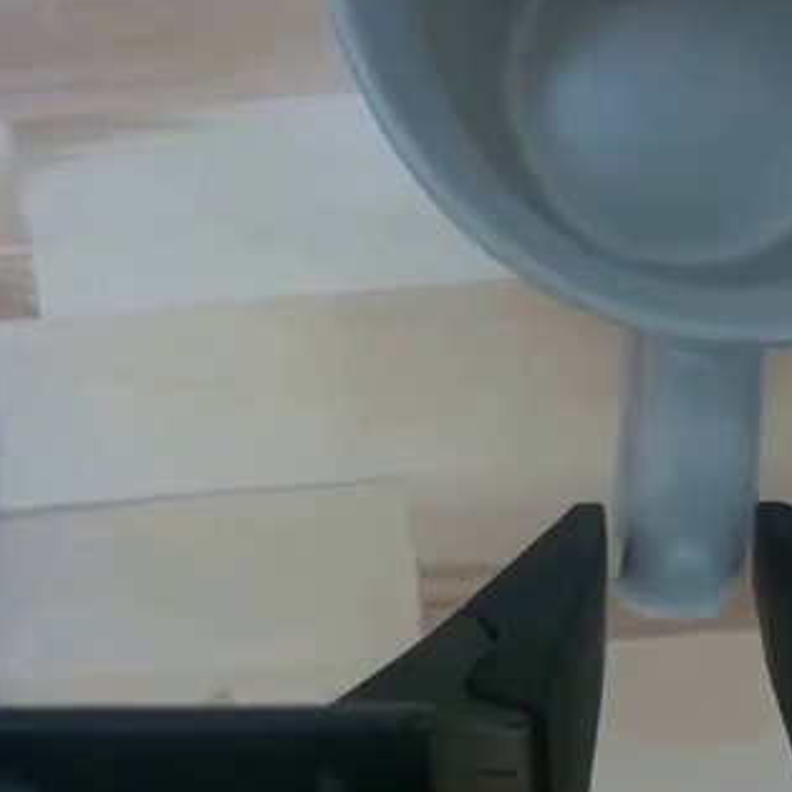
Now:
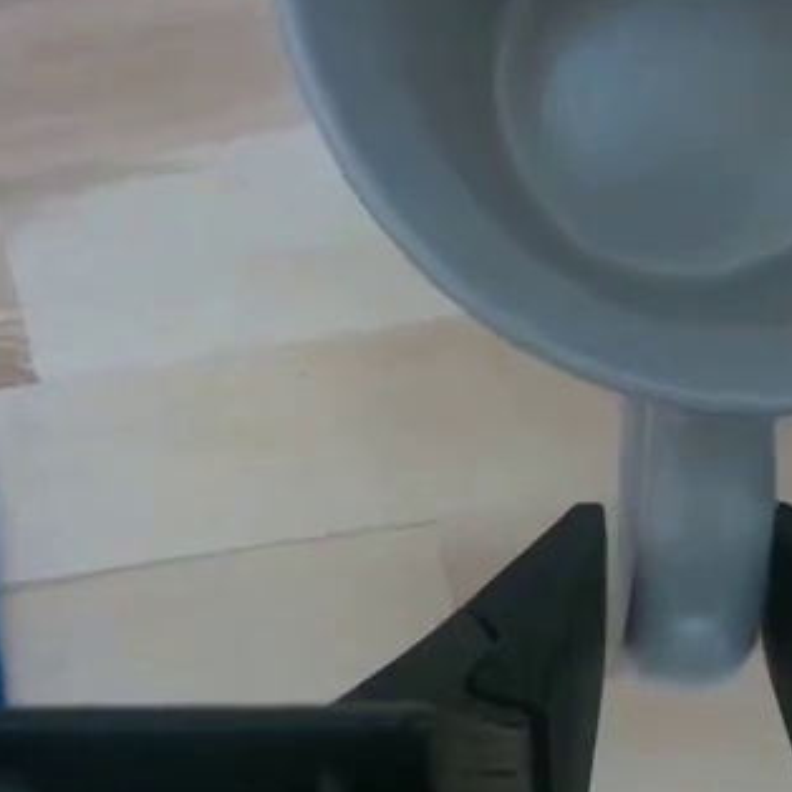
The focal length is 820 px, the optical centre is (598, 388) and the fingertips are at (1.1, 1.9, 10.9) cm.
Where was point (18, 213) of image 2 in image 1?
[37, 156]
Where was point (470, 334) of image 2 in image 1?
[456, 303]
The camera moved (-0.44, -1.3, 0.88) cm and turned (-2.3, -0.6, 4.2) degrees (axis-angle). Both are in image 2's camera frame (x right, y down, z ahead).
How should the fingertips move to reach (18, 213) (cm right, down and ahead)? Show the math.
Same point in image 1: (37, 156)
Lens distortion: small
Without the rotation = (37, 156) rotated by (2.3, 0.6, -4.2) degrees = (27, 164)
Disparity in y = 164 - 213 = -49 px
Pixels from centre = 164 - 388 = -224 px
Depth = (focal length * move down - pixels from centre * move ahead) / disparity = (820 * (-1.3) - (-224) * 0.88) / (-49) = (-1066 - (-197.12)) / (-49) = -868.88 / (-49) = 17.7 cm
Right of the camera ≈ -12.7 cm
Down from the camera ≈ -3.9 cm
From the fingertips = (right, down, depth) - fingertips = (-12.7, -3.9, 17.7) - (1.1, 1.9, 10.9) = (-13.8, -5.8, 6.8) cm
Between the fingers? no
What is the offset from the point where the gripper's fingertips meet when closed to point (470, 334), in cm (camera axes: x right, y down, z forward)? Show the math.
Same point in image 1: (456, 303)
Lens distortion: small
Without the rotation = (456, 303) rotated by (2.3, 0.6, -4.2) degrees = (457, 280)
Disparity in y = 280 - 334 = -54 px
Pixels from centre = 280 - 388 = -108 px
Depth = (focal length * move down - pixels from centre * move ahead) / disparity = (820 * (-1.3) - (-108) * 0.88) / (-54) = (-1066 - (-95.04)) / (-54) = -970.96 / (-54) = 18.0 cm
Right of the camera = (x - centre x) * depth / focal length = (470 - 598) * 18.0 / 820 = -2.8 cm
Down from the camera = (y - centre y) * depth / focal length = (334 - 388) * 18.0 / 820 = -1.2 cm
From the fingertips = (right, down, depth) - fingertips = (-2.8, -1.2, 18.0) - (1.1, 1.9, 10.9) = (-3.9, -3.1, 7.1) cm
Between the fingers? no
